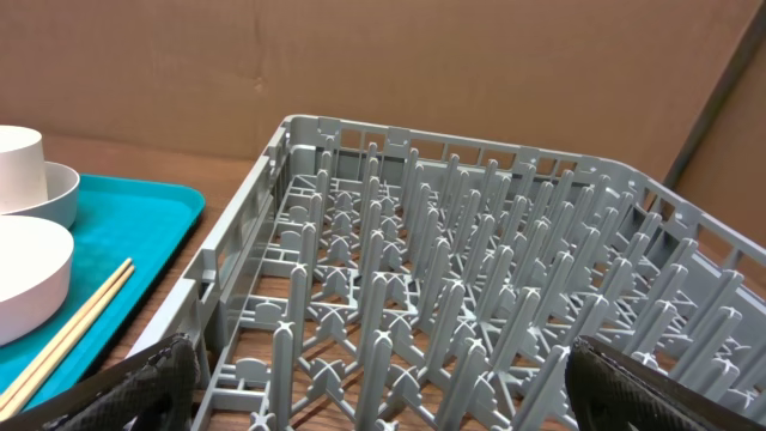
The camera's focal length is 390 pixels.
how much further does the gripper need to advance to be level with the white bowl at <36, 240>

20.2 cm

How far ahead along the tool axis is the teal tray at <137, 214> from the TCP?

31.6 cm

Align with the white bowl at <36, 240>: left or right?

Left

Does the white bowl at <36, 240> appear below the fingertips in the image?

No

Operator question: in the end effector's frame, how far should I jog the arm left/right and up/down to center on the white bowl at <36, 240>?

28.1 cm to the left; 7.8 cm down

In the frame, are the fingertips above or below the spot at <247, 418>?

Above

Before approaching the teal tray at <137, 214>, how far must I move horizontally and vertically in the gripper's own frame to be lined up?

27.2 cm to the left; 10.8 cm down

